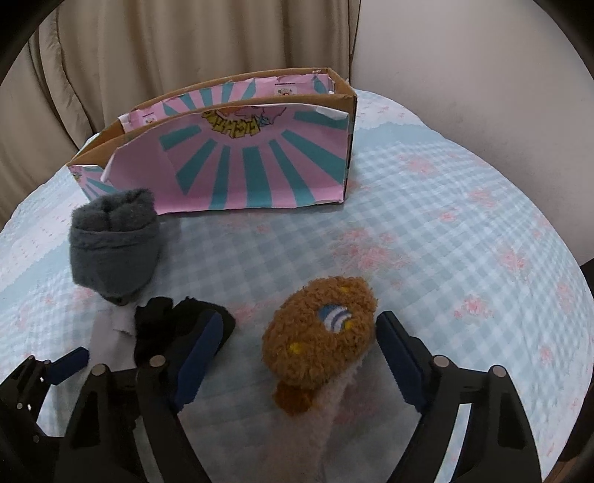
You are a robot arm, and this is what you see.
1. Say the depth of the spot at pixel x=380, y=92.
58.4 centimetres
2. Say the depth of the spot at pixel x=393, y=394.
9.7 centimetres
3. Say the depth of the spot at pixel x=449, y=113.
39.7 centimetres
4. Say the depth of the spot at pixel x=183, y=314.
11.7 centimetres
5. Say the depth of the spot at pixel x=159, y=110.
24.0 centimetres
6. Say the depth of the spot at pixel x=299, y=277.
15.1 centimetres
